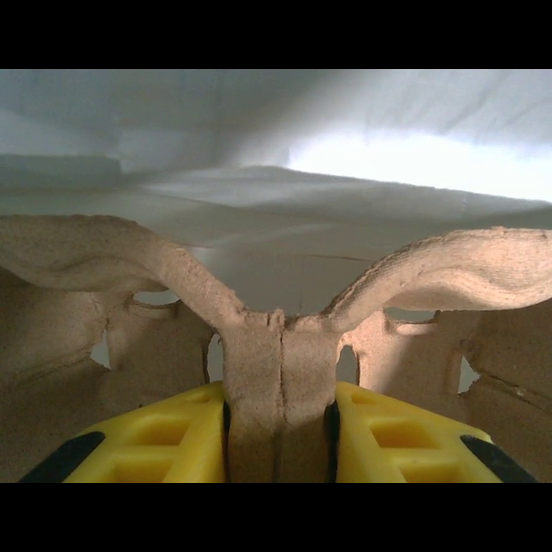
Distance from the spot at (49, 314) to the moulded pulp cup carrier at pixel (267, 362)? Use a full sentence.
The actual distance between the moulded pulp cup carrier at pixel (267, 362) and the spot at (49, 314) is close to 79 mm.

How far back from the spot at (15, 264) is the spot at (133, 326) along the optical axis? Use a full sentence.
The depth of the spot at (133, 326) exceeds that of the spot at (15, 264) by 31 mm.

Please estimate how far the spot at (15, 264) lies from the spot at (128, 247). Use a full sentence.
The spot at (128, 247) lies at a distance from the spot at (15, 264) of about 33 mm.

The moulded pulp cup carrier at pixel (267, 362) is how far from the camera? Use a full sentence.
From where the picture was taken, the moulded pulp cup carrier at pixel (267, 362) is about 69 mm away.

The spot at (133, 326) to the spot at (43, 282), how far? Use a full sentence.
The actual distance between the spot at (133, 326) and the spot at (43, 282) is close to 33 mm.

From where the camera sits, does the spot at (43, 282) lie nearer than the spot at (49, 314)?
yep

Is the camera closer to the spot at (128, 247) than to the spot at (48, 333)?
yep

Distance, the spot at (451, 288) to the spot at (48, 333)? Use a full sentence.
The estimated distance from the spot at (48, 333) to the spot at (451, 288) is 118 mm.

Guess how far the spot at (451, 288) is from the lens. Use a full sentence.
The spot at (451, 288) lies at roughly 78 mm from the camera.

